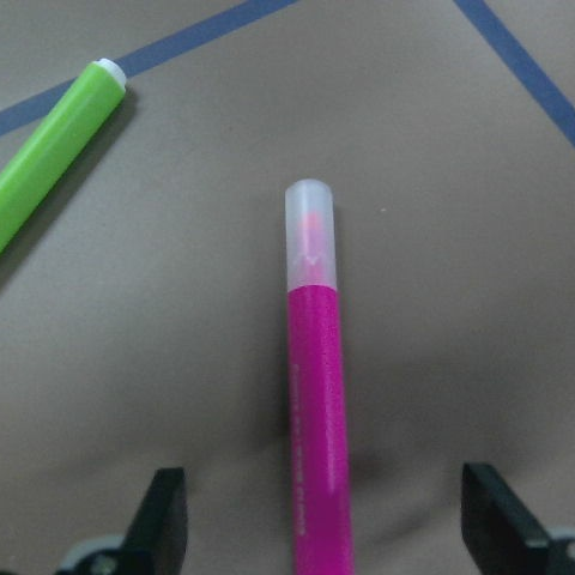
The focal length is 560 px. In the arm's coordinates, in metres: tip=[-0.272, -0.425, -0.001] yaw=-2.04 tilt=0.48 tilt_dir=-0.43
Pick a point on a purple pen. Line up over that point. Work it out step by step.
Purple pen: pixel (316, 388)
Where the gripper would land: (321, 488)
Error right in the picture ≈ 0.000 m
Error up in the picture ≈ 0.027 m
Picture right, in the arm's axes = (cos(yaw), sin(yaw)) = (cos(-2.04), sin(-2.04)) = (-0.452, -0.892)
Picture up, in the arm's axes = (-sin(yaw), cos(yaw)) = (0.892, -0.452)
Move = error right × picture right + error up × picture up = 0.000 × (-0.452, -0.892) + 0.027 × (0.892, -0.452) = (0.024, -0.012) m
Goal = tip + move = (-0.272, -0.425) + (0.024, -0.012) = (-0.248, -0.437) m
Distance to move = √(0.024² + (-0.012)²) = 0.027 m
Already lined up (within 0.02 m)? 0.027 ≥ 0.02, so no
